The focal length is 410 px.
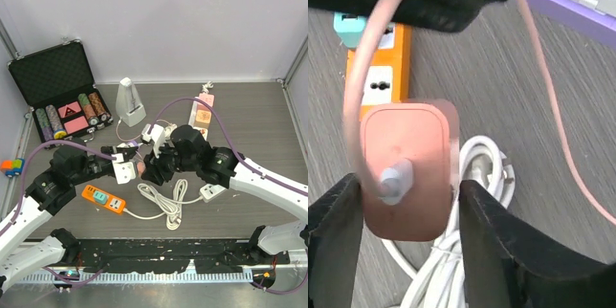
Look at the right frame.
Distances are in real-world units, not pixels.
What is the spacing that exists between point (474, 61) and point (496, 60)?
1.9 centimetres

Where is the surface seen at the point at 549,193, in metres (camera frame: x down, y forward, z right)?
(0.033, 0.356, 0.071)

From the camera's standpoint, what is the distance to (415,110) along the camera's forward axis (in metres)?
0.120

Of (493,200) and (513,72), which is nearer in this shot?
(493,200)

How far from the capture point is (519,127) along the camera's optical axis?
363mm

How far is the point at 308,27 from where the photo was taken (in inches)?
15.23

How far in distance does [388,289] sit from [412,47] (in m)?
0.217

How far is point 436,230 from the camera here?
0.131 m

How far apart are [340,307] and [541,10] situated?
32.7cm

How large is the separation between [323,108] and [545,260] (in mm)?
339

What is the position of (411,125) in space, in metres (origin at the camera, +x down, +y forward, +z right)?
(-0.008, 0.120, -0.015)

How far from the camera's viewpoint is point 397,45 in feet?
1.134

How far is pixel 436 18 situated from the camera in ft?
0.246

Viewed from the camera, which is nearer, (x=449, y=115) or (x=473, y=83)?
(x=449, y=115)

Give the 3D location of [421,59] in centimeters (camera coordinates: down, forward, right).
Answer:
(-8.7, 37.6, -3.8)

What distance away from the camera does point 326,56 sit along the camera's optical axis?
1.254 feet

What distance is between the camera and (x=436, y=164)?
123mm

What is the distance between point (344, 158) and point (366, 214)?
9.93 inches

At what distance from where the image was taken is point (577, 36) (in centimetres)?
36.9

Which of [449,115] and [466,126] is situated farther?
[466,126]

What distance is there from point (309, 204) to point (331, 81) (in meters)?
0.116

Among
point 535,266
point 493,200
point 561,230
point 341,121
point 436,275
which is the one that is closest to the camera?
point 535,266

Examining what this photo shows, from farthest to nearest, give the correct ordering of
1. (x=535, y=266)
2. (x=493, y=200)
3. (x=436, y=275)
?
(x=436, y=275)
(x=493, y=200)
(x=535, y=266)
